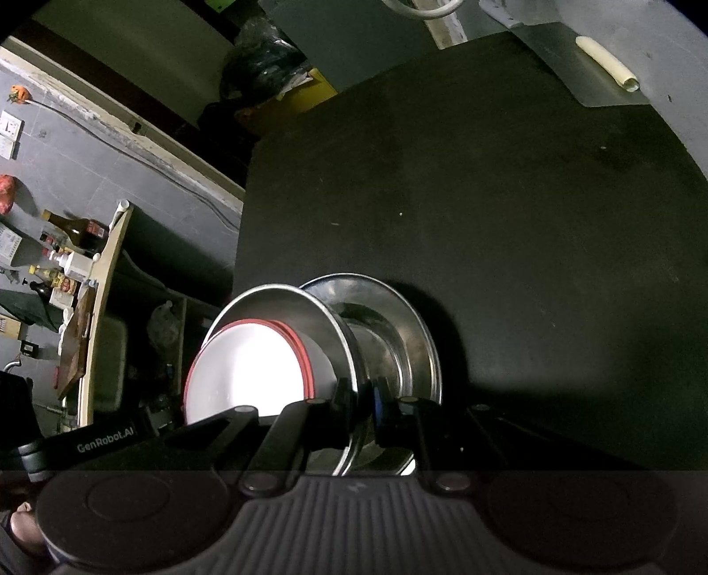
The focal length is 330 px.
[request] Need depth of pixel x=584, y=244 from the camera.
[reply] I'd say 0.190 m.
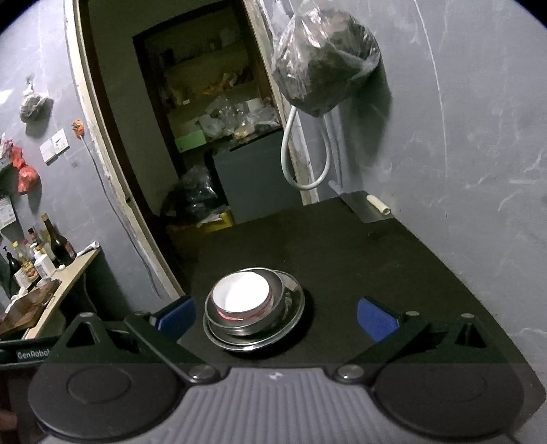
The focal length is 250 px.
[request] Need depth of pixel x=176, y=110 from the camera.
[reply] I'd say 1.870 m.
